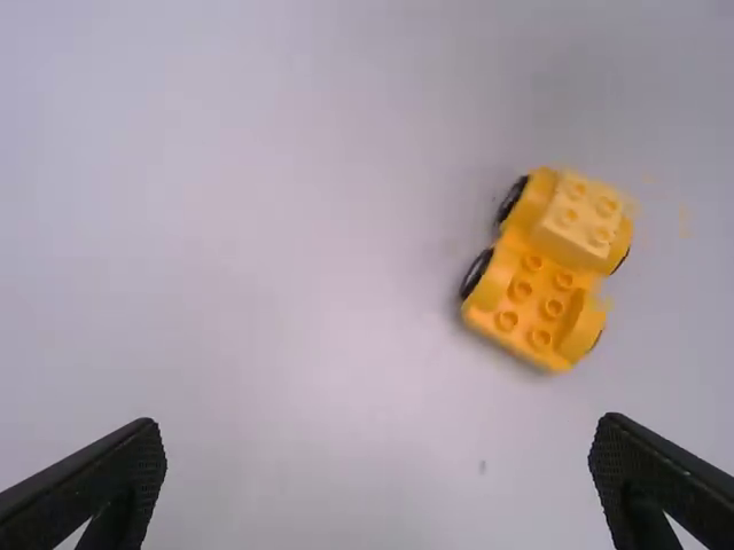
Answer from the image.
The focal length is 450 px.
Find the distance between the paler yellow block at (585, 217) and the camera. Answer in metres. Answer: 0.196
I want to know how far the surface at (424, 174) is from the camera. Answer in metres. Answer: 0.238
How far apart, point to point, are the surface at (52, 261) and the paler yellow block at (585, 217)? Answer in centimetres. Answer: 23.4
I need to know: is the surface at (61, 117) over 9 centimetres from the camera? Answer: Yes.
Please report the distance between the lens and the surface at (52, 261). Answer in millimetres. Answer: 193
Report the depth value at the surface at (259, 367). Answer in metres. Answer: 0.192
